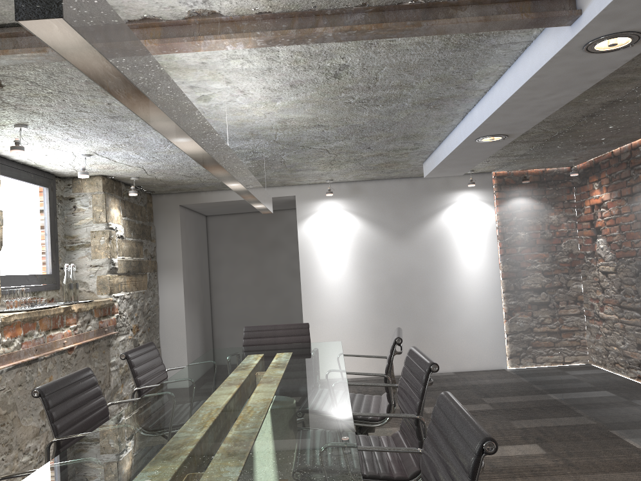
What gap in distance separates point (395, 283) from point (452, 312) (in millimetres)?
695

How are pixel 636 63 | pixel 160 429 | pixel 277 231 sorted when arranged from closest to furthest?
pixel 160 429
pixel 636 63
pixel 277 231

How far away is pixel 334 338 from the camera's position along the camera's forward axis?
20.4 feet

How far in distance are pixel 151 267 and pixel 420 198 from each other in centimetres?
300

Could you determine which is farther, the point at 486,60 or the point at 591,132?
the point at 591,132

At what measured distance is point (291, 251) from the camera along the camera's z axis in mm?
7641

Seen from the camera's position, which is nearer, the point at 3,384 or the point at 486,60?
the point at 486,60

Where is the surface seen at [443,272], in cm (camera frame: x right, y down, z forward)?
(134, 35, 623)

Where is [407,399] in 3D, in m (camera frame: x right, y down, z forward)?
(0.36, 0.66, 2.37)

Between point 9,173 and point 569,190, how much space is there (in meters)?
4.14

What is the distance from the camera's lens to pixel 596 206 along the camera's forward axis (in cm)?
391

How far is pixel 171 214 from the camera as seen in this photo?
6.31m

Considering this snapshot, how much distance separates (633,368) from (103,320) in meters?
3.91

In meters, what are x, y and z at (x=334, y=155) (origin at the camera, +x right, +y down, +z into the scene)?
(0.12, -0.71, 4.77)

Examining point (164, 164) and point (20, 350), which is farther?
point (164, 164)

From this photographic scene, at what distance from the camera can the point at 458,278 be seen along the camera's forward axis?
6.23 m

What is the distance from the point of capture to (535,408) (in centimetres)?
453

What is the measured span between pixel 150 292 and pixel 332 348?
3.02m

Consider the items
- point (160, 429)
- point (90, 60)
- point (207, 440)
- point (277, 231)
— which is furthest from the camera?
point (277, 231)

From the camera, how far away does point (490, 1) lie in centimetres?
205

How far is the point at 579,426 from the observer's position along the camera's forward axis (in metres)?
4.00

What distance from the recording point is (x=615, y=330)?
3750mm

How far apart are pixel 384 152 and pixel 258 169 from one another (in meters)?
1.18
